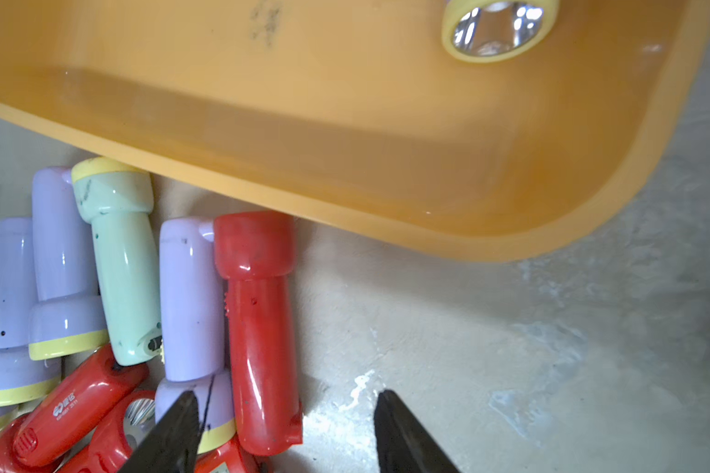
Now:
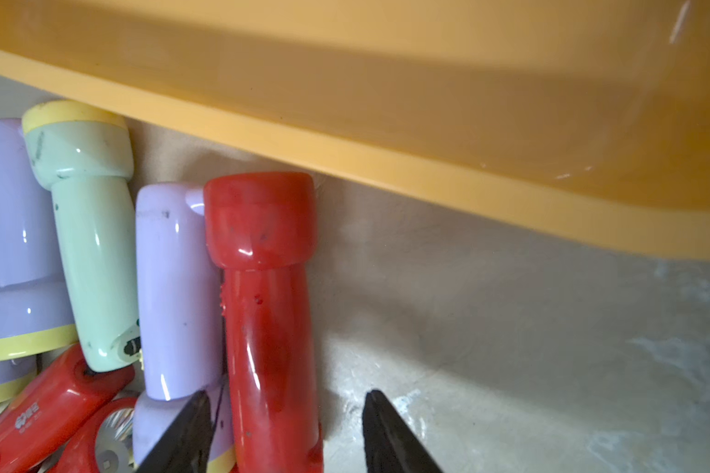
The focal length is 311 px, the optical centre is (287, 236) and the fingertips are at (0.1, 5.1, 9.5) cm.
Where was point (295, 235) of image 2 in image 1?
[280, 255]
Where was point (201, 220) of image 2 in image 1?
[210, 244]
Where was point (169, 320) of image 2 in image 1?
[185, 319]
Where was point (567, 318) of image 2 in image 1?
[470, 311]
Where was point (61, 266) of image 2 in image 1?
[97, 282]
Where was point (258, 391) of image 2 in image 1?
[254, 372]
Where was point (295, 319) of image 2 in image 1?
[280, 316]
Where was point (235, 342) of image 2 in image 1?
[237, 334]
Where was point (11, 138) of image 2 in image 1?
[57, 182]
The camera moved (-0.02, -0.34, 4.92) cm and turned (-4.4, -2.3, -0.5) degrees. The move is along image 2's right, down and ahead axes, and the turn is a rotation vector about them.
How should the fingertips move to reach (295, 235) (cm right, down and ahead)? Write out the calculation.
Same point in image 1: (280, 255)
Lens distortion: small
With the camera's turn undone = (280, 255) rotated by (4.4, 2.3, 0.5) degrees = (292, 231)
Shift in y = 231 - 235 = -4 px, too small to triangulate
Depth by eye ≈ 12.8 cm
Right of the camera = (x - centre x) · depth / focal length = (295 - 287) · 12.8 / 311 = 0.3 cm
Down from the camera = (y - centre y) · depth / focal length = (235 - 236) · 12.8 / 311 = 0.0 cm
From the fingertips = (right, down, depth) - fingertips = (0.3, 0.0, 12.8) - (0.1, 5.1, 9.5) = (0.2, -5.1, 3.3) cm
If I closed now, would that point be between the fingertips? no
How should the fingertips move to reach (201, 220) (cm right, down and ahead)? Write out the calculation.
Same point in image 1: (210, 244)
Lens distortion: small
With the camera's turn undone = (210, 244) rotated by (4.4, 2.3, 0.5) degrees = (223, 220)
Shift in x = 223 - 201 = 22 px
Pixels from centre = 223 - 287 = -64 px
Depth = (focal length · move right - pixels from centre · move ahead) / shift = (311 · (-0.02) - (-64) · 4.92) / 22 = (-6.22 - (-314.88)) / 22 = 308.66 / 22 = 14.0 cm
Right of the camera = (x - centre x) · depth / focal length = (201 - 287) · 14.0 / 311 = -3.9 cm
Down from the camera = (y - centre y) · depth / focal length = (220 - 236) · 14.0 / 311 = -0.7 cm
From the fingertips = (right, down, depth) - fingertips = (-3.9, -0.7, 14.0) - (0.1, 5.1, 9.5) = (-4.0, -5.8, 4.5) cm
If I closed now, would that point be between the fingertips? no
